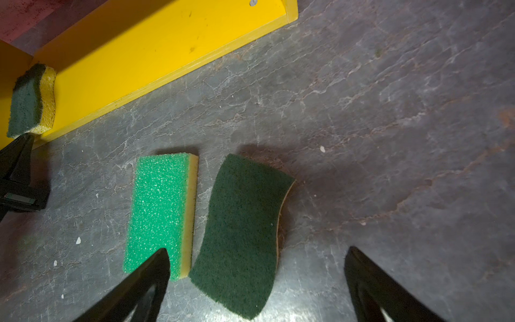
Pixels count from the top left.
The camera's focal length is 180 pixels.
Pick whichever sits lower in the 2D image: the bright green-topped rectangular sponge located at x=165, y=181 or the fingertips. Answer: The fingertips are lower in the 2D image.
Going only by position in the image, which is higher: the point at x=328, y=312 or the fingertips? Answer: In the image, the fingertips appear higher than the point at x=328, y=312.
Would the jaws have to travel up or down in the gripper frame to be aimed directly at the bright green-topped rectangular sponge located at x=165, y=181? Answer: In the gripper's frame, pointing straight at the bright green-topped rectangular sponge located at x=165, y=181 requires the gripper to move down.
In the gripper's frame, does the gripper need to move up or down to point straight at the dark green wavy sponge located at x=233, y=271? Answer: In the gripper's frame, pointing straight at the dark green wavy sponge located at x=233, y=271 requires the gripper to move down.
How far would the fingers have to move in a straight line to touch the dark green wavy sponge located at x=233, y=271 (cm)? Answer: It measures 6.4 cm.
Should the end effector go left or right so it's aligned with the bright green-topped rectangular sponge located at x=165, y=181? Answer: For the bright green-topped rectangular sponge located at x=165, y=181, it's left.
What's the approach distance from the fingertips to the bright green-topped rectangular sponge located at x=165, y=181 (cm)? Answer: About 9.8 cm.
